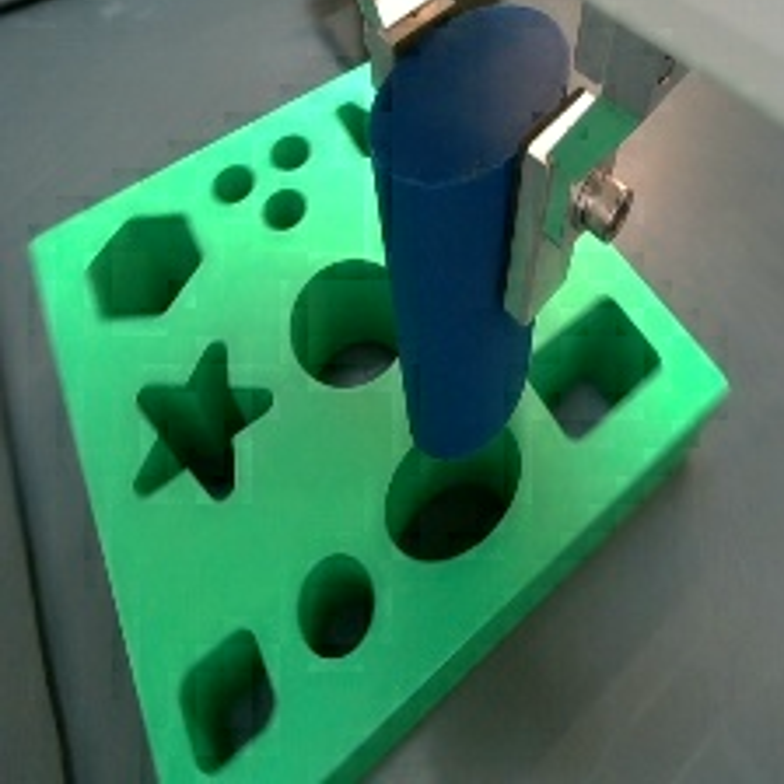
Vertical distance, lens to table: 240 millimeters
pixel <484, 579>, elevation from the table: 49 millimeters
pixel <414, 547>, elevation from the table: 0 millimeters
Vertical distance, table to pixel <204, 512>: 49 millimeters
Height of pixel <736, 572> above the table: 0 millimeters
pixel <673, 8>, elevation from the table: 204 millimeters
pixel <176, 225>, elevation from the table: 42 millimeters
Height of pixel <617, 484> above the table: 49 millimeters
